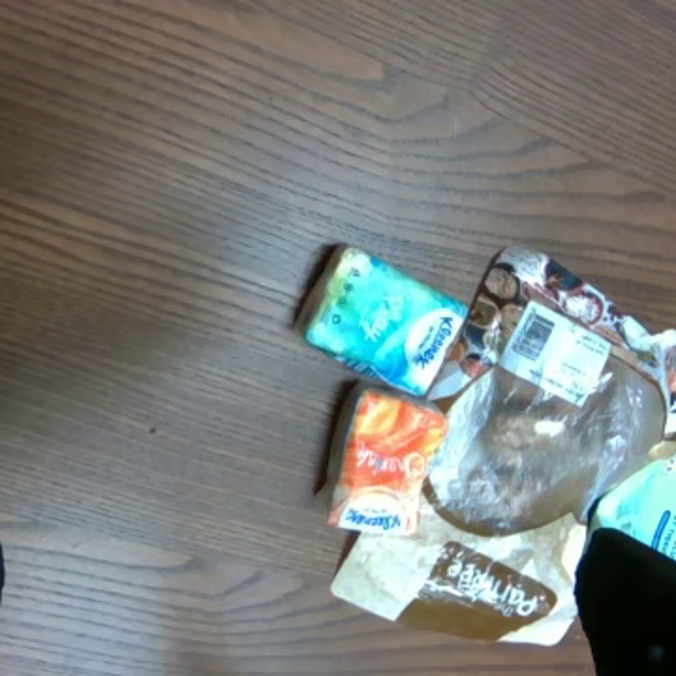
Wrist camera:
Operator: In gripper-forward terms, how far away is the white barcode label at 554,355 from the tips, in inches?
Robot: 8.6 in
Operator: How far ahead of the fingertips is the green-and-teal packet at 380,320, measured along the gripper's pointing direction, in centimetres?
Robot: 21.0 cm
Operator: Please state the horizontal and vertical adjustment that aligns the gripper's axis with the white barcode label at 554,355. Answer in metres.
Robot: 0.144 m right, 0.078 m down
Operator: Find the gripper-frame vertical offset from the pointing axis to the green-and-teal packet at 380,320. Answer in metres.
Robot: 0.054 m down
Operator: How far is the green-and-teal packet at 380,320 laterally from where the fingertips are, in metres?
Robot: 0.048 m right
